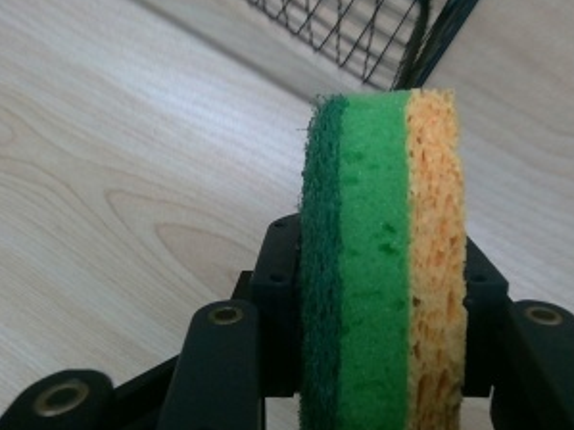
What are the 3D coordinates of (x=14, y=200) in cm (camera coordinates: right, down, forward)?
(-12.3, -0.6, 20.1)

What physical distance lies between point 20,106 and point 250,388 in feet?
0.680

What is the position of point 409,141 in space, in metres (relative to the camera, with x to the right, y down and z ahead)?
(0.021, -0.012, 0.068)

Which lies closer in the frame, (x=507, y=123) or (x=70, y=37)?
(x=507, y=123)

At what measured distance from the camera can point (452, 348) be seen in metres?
0.063

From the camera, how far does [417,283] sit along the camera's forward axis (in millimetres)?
63

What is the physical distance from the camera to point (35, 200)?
200 mm

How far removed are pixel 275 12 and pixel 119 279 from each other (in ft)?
0.462

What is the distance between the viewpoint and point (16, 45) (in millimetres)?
213

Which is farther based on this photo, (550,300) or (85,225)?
(85,225)

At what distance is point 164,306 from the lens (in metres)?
0.185

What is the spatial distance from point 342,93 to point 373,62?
0.020m

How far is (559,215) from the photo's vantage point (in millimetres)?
168

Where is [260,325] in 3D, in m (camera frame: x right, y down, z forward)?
(-0.005, 0.019, 0.074)

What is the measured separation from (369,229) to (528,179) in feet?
0.465

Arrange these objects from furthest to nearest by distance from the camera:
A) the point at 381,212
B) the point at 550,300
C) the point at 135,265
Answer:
1. the point at 135,265
2. the point at 550,300
3. the point at 381,212

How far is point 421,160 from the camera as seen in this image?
6.7cm

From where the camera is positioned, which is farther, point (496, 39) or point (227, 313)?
point (496, 39)

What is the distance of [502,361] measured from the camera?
0.068m

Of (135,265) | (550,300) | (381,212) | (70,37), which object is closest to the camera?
(381,212)

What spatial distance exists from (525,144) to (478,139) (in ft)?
0.066

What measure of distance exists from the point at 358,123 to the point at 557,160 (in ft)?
0.479

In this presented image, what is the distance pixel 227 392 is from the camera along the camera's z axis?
0.181 feet
